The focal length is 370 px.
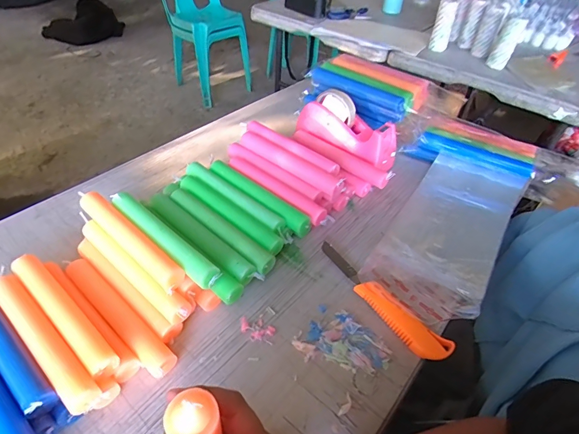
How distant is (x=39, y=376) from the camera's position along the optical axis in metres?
0.359

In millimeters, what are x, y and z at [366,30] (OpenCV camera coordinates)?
(258, -626, 1257)

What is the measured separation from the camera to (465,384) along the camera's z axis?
1.906 feet

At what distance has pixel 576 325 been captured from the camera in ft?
1.538

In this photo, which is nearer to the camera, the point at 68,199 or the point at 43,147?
the point at 68,199

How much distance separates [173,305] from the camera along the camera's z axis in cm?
41.6

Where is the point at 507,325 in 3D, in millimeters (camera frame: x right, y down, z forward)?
(340, 170, 583)

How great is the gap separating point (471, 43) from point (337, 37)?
1.317ft

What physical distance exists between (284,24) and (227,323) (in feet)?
3.763

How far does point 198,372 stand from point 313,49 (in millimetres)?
2151

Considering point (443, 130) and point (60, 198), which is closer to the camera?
point (60, 198)

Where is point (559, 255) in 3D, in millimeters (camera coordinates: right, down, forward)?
(400, 56, 554)

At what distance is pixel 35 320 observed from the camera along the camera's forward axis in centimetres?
39.8

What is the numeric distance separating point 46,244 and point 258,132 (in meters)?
0.364

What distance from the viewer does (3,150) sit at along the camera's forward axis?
72.38 inches

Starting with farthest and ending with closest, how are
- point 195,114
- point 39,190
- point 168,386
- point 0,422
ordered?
point 195,114 → point 39,190 → point 168,386 → point 0,422

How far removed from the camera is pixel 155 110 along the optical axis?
212.9cm

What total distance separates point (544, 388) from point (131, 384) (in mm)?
396

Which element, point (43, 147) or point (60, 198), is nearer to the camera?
point (60, 198)

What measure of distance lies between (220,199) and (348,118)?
0.927 ft

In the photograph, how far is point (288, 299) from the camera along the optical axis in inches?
19.24

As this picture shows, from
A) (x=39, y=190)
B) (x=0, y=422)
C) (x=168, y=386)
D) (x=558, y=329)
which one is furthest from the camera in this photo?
(x=39, y=190)

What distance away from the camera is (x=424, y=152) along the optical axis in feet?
2.322
